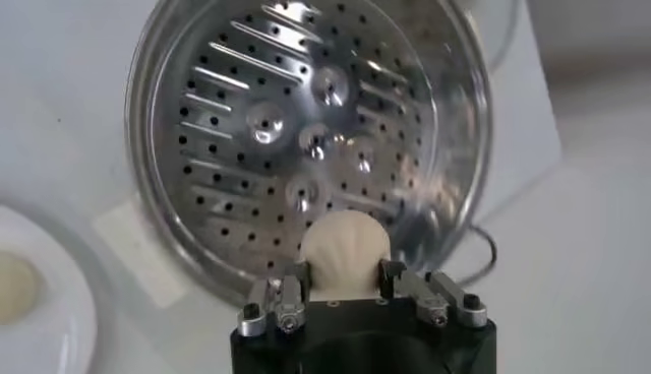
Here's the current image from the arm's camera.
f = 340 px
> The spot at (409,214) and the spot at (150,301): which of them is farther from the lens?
the spot at (150,301)
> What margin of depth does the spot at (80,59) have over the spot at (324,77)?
roughly 2.0 inches
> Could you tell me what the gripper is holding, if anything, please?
A pale, pleated bun
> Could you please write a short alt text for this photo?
A robot gripper holds a pale bun over a metal steamer on a white table.
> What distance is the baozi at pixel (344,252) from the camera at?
roughly 9.0 inches
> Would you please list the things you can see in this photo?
There is a black gripper, a perforated metal steamer with a handle, a pale pleated bun, and a white plate with another pale round item on it.
